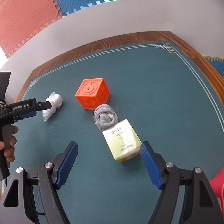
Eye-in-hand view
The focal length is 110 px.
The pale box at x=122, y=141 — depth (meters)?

Roughly 0.154 m.

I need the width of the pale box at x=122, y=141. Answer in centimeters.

Probably around 4.5 cm.

